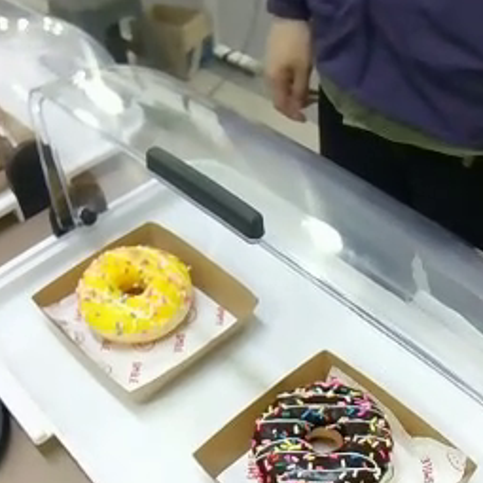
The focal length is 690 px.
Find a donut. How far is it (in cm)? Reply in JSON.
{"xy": [328, 411], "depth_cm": 44.9}
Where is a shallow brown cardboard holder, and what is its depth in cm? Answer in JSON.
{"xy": [211, 279], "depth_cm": 56.0}
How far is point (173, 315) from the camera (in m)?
0.536
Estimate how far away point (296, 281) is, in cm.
57.8
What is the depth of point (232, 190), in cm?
40.0
